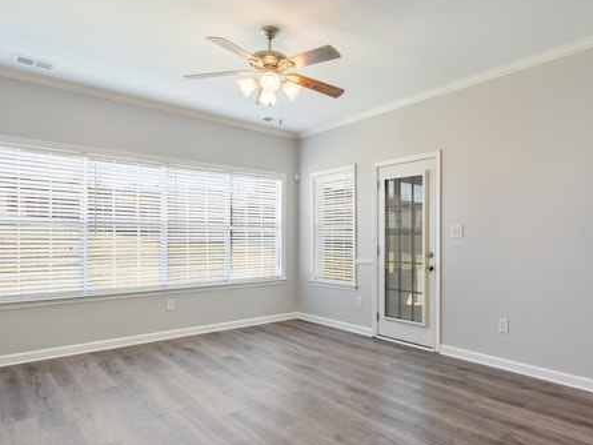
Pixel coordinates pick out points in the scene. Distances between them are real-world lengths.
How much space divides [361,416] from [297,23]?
2.86 m

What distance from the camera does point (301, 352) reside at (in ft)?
14.2

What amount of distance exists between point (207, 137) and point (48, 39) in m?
2.14

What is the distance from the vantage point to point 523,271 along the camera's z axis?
3.43m

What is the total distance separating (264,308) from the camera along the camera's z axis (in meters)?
5.85

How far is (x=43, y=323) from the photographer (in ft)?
14.2

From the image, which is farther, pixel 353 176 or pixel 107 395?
pixel 353 176

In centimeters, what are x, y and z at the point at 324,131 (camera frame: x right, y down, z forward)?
(42, -131, 573)

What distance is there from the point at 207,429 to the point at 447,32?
3.33 m

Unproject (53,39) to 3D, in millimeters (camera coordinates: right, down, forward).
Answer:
(-1928, -1476, 3460)

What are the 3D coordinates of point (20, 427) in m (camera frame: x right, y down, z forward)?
(-1.79, 1.34, 2.84)

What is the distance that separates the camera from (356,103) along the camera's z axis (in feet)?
15.4

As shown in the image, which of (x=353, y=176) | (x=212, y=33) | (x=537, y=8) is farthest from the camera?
(x=353, y=176)

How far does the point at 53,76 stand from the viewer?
4.28m

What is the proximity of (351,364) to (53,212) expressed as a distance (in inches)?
133

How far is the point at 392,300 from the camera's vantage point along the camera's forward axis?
471 cm

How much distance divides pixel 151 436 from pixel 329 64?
320 cm

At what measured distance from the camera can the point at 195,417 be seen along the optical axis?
9.42 feet

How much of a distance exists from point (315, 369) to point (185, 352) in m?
1.52

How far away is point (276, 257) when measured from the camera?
237 inches

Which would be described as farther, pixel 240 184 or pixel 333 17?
pixel 240 184

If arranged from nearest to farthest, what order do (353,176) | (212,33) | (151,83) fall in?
1. (212,33)
2. (151,83)
3. (353,176)

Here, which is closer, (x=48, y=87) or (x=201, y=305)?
(x=48, y=87)
